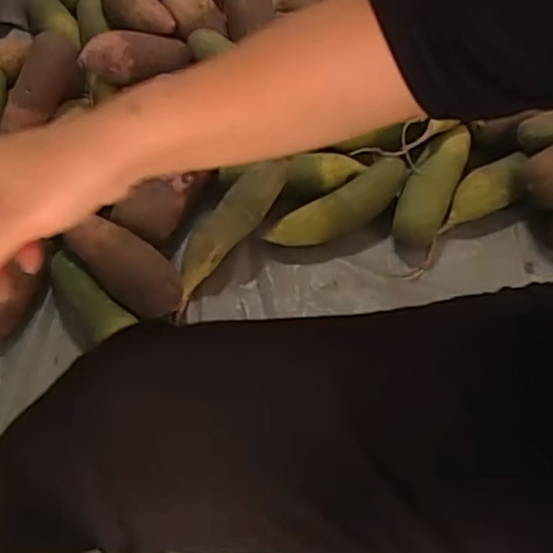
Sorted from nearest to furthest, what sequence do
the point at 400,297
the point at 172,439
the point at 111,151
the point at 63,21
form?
the point at 111,151, the point at 172,439, the point at 400,297, the point at 63,21

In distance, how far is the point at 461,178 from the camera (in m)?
0.848

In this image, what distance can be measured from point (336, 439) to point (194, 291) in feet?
1.490

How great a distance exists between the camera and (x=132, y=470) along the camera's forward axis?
14.16 inches

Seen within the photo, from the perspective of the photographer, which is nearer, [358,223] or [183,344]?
[183,344]

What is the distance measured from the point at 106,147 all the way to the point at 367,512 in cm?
23.7

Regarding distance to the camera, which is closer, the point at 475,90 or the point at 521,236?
the point at 475,90

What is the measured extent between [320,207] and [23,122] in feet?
1.378

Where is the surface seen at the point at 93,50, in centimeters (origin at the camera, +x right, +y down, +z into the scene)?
(-25.4, -31.6, 84.1)

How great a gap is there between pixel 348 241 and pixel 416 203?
9.9cm

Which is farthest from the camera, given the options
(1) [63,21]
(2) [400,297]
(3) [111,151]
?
(1) [63,21]

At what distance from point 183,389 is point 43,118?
0.613m

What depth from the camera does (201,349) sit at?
379mm

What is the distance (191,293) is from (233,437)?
43.8 centimetres

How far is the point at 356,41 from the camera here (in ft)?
1.088

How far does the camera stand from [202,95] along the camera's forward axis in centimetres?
32.2

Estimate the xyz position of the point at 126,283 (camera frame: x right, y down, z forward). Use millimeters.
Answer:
(-173, 7, 725)

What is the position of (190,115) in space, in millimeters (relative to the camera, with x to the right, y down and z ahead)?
(-44, -83, 320)

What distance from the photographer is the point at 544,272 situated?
2.828ft

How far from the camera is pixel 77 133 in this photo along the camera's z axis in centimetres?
30.2

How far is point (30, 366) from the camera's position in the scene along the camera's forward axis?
2.428ft

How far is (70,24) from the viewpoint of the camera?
99.7cm

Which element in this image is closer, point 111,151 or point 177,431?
point 111,151
